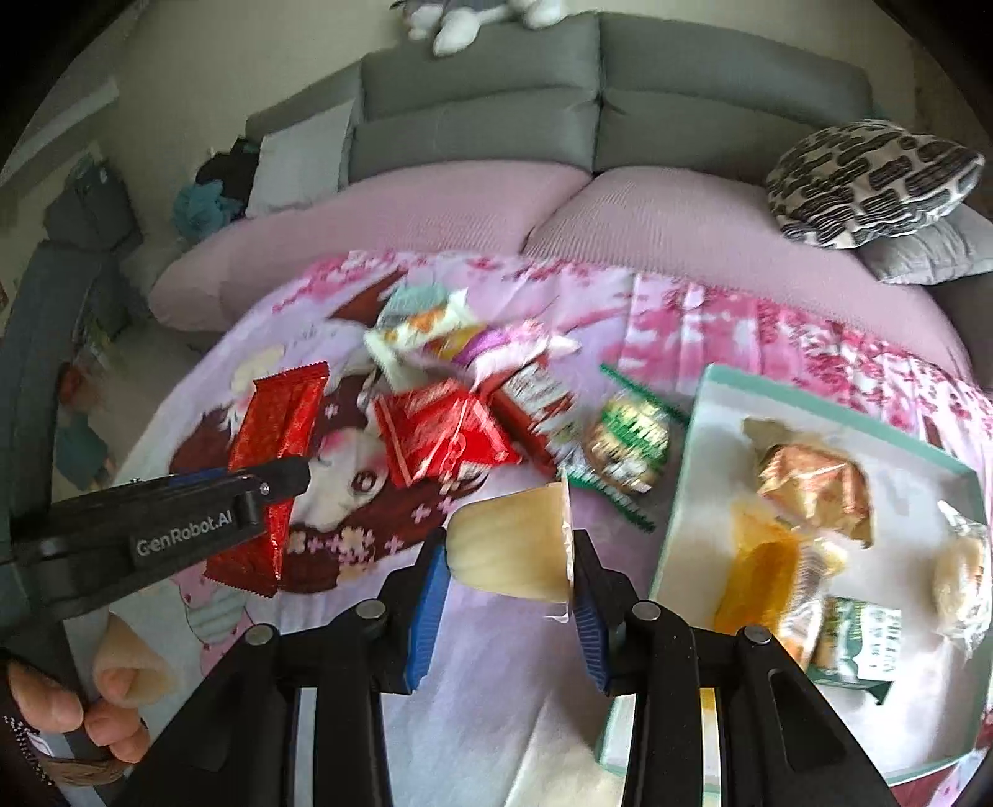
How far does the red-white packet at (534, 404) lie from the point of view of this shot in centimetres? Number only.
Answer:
22.5
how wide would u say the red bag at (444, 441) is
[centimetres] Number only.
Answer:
6.4
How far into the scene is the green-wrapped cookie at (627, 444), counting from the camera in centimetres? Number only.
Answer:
19.1
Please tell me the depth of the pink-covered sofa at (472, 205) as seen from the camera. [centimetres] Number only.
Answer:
56.9
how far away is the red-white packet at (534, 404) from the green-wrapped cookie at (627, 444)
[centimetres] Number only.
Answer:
6.2
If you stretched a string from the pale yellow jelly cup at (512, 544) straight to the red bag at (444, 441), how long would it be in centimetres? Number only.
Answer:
10.2
